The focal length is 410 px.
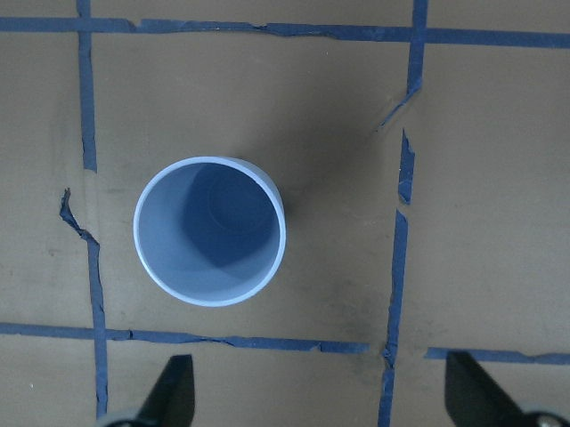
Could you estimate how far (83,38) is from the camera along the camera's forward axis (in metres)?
0.292

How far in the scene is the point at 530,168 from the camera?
0.297 metres

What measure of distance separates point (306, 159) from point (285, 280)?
0.095 m

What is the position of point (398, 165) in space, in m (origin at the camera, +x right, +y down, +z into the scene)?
(0.079, -0.033, 0.301)

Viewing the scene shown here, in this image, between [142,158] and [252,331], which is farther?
[252,331]

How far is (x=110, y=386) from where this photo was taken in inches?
13.54

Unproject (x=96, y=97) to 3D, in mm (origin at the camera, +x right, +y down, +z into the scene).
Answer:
(-141, -83, 300)

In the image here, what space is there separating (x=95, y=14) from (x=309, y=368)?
31.1 cm

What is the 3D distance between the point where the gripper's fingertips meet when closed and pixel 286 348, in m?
0.179

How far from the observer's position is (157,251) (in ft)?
0.742

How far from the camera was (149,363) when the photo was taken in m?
0.339

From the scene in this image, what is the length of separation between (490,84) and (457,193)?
0.079 meters

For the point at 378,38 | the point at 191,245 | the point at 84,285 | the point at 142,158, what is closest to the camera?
the point at 191,245

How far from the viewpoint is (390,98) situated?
0.292 meters

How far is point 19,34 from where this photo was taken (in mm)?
293

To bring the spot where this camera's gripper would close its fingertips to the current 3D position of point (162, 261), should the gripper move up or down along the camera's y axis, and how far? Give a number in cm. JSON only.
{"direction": "up", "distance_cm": 3.2}

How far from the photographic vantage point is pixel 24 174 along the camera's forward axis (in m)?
0.313

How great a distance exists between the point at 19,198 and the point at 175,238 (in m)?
0.157

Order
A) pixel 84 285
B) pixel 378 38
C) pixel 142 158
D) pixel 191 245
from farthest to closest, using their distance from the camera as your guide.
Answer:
pixel 84 285
pixel 142 158
pixel 378 38
pixel 191 245

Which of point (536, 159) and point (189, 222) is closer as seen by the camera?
point (189, 222)

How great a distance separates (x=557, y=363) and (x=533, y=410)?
0.044m

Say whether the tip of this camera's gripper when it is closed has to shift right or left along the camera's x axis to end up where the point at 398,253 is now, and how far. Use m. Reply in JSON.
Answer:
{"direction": "right", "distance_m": 0.071}

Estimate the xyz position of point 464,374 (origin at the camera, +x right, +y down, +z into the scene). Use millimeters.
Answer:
(55, 52, 130)

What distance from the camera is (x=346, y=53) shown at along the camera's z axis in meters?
0.287

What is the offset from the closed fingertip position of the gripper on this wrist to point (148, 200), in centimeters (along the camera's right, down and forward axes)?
(-8.4, -6.5, 5.2)

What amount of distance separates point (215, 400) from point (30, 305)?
0.170m

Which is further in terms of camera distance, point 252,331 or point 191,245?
point 252,331
